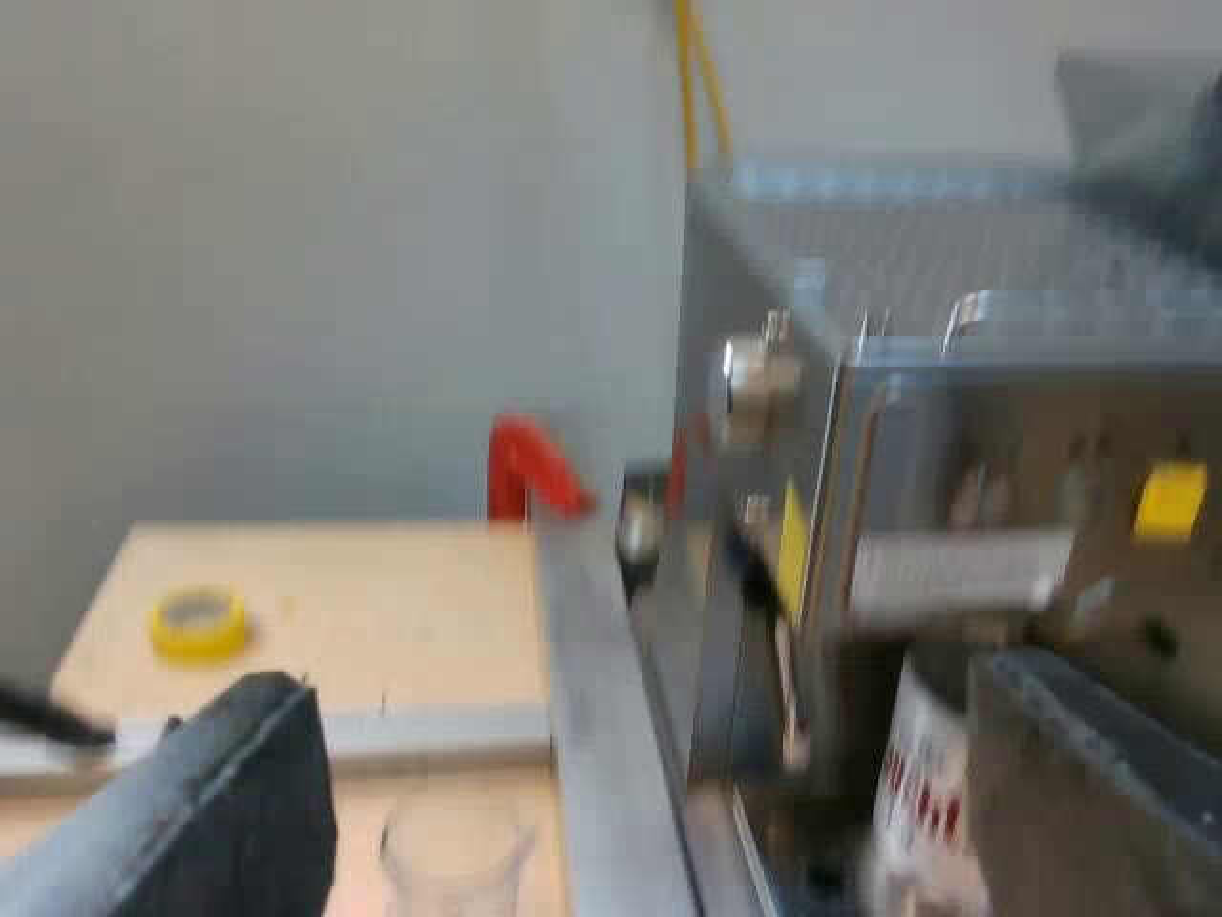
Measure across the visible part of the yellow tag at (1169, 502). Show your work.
True size ≈ 2.5 cm
Opposite edges: (1157, 539), (1183, 463)
Size in the image = sqrt((1183 - 1157)^2 + (539 - 463)^2) = 80 px
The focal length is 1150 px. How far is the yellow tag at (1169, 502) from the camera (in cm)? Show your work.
Distance from the camera = focal length * true size / size in the image = 1150 * 2.5 / 80 = 35.9 cm
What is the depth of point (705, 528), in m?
0.500
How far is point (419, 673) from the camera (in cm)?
68.6
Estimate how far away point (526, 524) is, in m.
0.842
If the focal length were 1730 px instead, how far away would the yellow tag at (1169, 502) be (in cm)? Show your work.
Distance from the camera = focal length * true size / size in the image = 1730 * 2.5 / 80 = 54.1 cm
